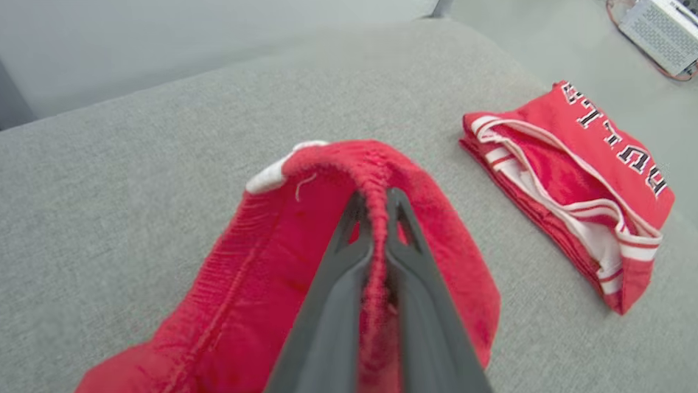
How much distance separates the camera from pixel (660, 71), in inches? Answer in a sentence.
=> From the viewpoint of this photo, pixel (660, 71) is 55.3 inches away.
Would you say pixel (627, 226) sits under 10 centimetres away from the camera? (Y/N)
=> N
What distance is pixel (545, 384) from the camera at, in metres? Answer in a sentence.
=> Pixel (545, 384) appears at a camera distance of 0.219 metres.
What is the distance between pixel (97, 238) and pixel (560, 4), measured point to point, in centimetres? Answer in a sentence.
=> A straight line from pixel (97, 238) to pixel (560, 4) would be 187.9 centimetres long.
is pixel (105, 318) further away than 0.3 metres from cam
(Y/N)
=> N
